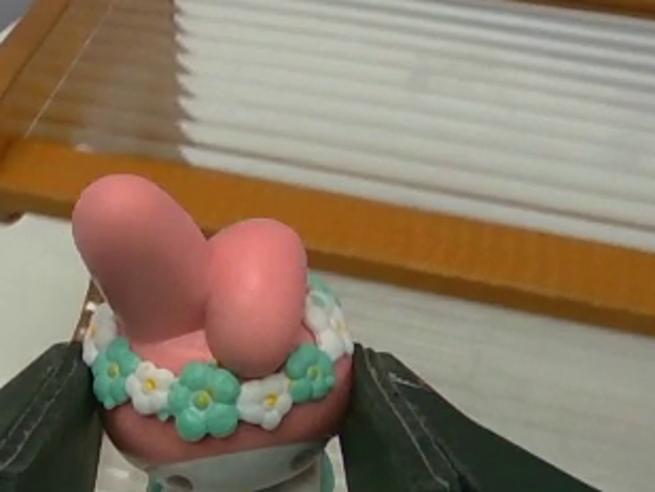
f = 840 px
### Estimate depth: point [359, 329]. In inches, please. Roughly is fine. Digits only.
15

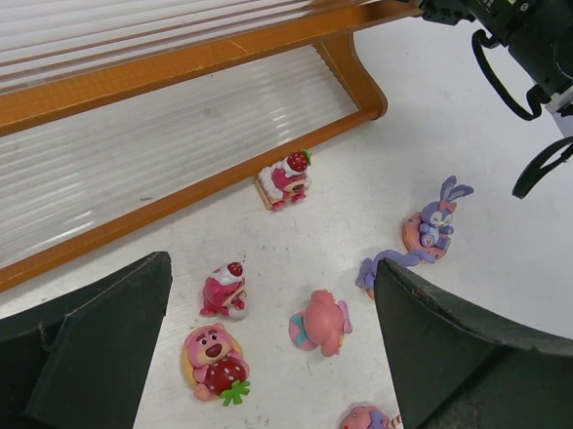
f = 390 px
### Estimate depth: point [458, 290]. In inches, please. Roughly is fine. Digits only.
18

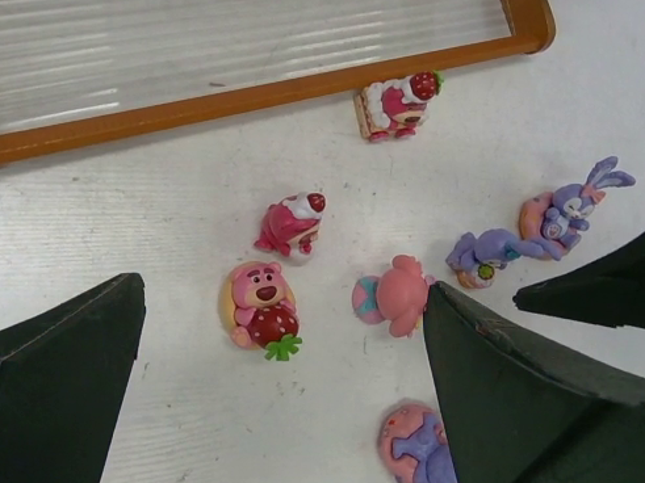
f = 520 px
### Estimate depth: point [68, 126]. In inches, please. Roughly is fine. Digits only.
13

